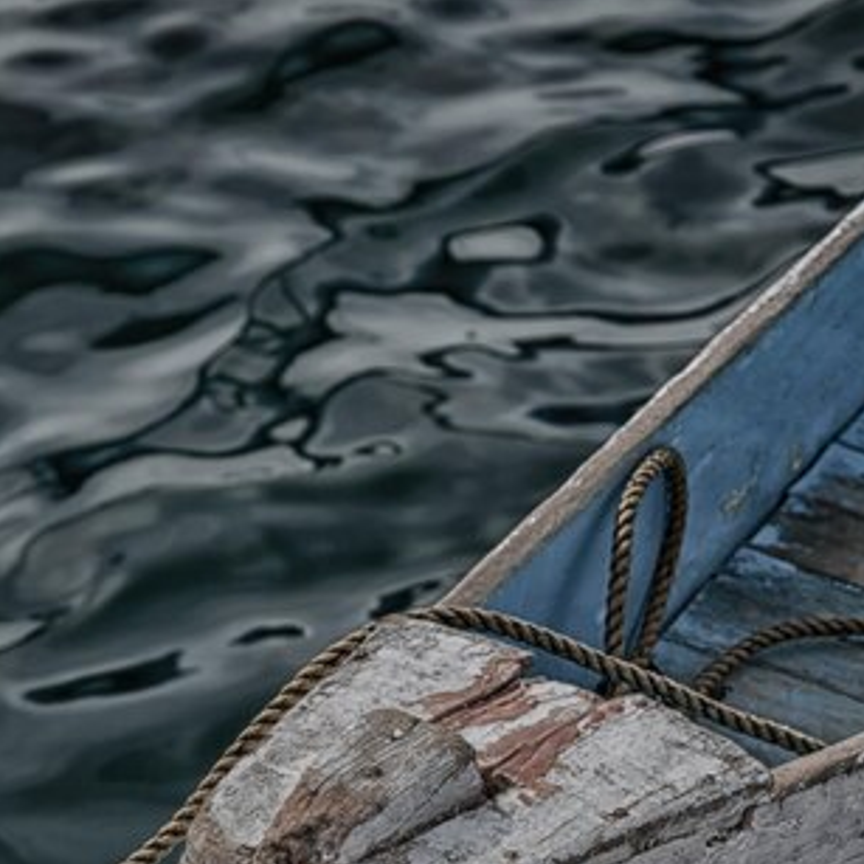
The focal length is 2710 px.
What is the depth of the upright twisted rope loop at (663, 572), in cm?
414.8
